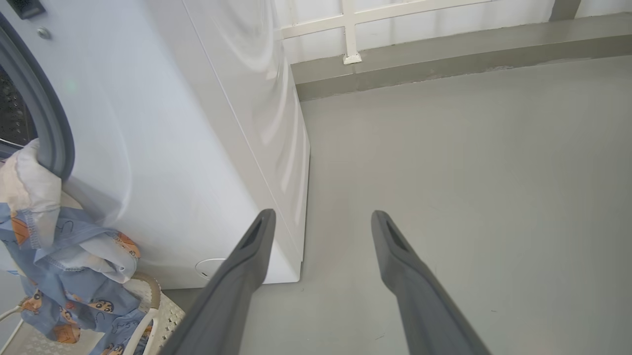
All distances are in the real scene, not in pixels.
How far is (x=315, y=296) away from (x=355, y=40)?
834 mm

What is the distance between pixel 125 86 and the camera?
6.83 inches

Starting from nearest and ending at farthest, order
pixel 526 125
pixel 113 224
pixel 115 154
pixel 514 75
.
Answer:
pixel 115 154
pixel 113 224
pixel 526 125
pixel 514 75

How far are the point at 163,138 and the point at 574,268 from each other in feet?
1.895

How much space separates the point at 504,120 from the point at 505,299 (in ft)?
1.557

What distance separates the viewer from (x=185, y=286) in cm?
44.7

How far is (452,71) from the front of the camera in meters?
0.812

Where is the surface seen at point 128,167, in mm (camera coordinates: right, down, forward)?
(-187, -7, 232)

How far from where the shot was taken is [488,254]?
0.398 meters

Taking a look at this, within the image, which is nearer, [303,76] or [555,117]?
[555,117]

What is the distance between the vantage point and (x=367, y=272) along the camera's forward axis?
0.421 meters

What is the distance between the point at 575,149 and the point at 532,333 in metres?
0.434

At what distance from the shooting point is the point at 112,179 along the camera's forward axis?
0.266 m

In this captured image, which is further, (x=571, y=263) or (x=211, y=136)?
(x=571, y=263)

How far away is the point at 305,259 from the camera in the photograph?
0.463m

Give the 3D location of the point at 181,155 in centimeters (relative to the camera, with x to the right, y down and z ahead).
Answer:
(-12.5, -1.8, 21.9)

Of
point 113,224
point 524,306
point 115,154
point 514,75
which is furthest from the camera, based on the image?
point 514,75

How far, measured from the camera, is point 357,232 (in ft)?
1.576

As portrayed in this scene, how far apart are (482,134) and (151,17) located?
26.99 inches

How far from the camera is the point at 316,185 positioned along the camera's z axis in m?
0.593

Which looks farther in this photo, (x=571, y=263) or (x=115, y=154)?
(x=571, y=263)

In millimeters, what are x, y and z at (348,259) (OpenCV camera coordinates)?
(58, 157, 446)

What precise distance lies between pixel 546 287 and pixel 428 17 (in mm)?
920
